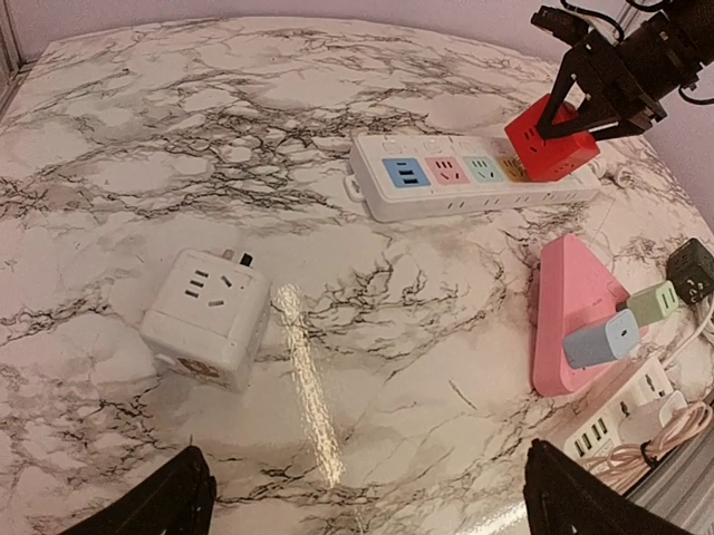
Numbering the items starting from the image's right edge, which gets number 1, the pink triangular socket block at [581, 294] or the plug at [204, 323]?
Options: the plug | the pink triangular socket block
the pink triangular socket block
To slide the plug away from the centre of the photo, which side of it should I push, left or right?
Options: left | right
right
Cutting away the image from the bottom up, is the pink triangular socket block at [581, 294] gone before the white power strip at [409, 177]?
Options: no | yes
yes
If the pink triangular socket block at [581, 294] were packed so it is in the same image column as the white power strip, would that mean pushing it right?
Options: yes | no
no
If the photo is cropped starting at the lower edge, would the plug be removed before the white power strip?
Options: yes | no
yes
If you ran a tape measure from the lens to each object, which of the pink triangular socket block at [581, 294] or the plug would give the larger reading?
Options: the plug | the pink triangular socket block
the pink triangular socket block
